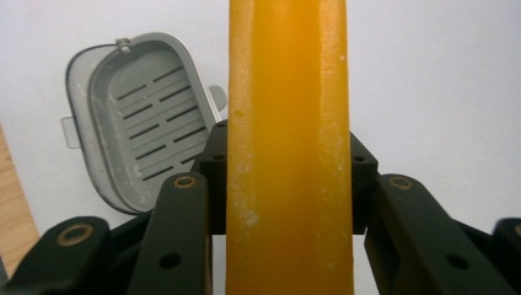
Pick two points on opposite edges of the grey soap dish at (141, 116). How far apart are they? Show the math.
True size ≈ 8.3 cm
Edges: (78, 143), (212, 98)
Size in pixels = √((212 − 78)² + (143 − 98)²) = 141 px
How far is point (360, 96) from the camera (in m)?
0.246
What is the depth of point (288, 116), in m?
0.071
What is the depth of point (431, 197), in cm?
7.0
